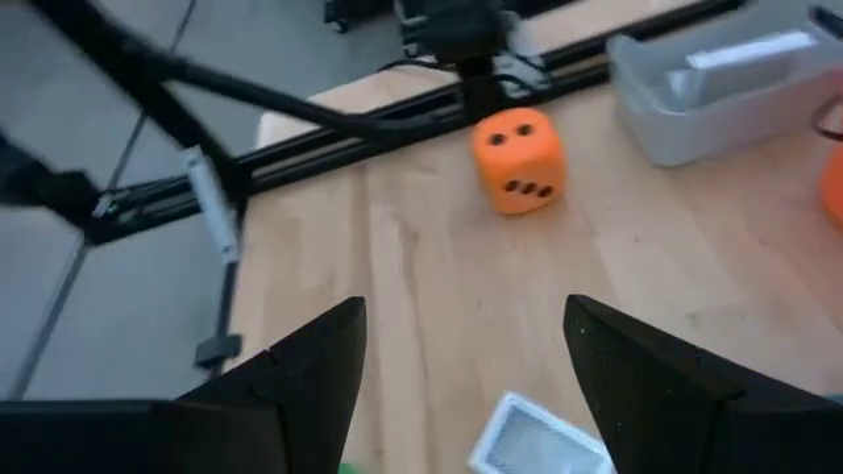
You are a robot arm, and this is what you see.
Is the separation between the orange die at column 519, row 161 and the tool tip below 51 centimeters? Yes
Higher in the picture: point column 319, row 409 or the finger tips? The finger tips
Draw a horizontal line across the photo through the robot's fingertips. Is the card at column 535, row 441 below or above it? Below
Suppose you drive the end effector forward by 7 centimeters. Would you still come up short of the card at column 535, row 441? Yes
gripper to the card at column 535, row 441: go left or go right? Right
